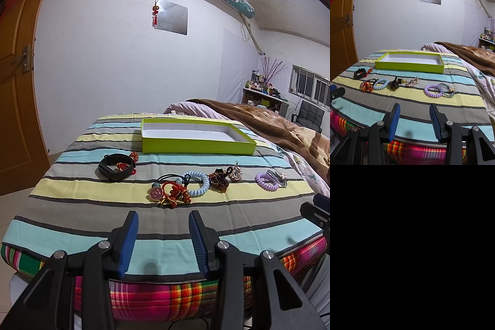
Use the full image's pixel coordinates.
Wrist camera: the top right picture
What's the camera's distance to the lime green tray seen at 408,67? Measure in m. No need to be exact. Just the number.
0.33
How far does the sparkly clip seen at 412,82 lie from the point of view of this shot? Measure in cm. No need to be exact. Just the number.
28
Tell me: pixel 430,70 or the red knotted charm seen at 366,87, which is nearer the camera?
red knotted charm seen at 366,87
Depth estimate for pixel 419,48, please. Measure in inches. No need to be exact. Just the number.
59
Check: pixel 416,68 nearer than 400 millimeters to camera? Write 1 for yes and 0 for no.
1
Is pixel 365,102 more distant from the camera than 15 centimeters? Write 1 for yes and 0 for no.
1
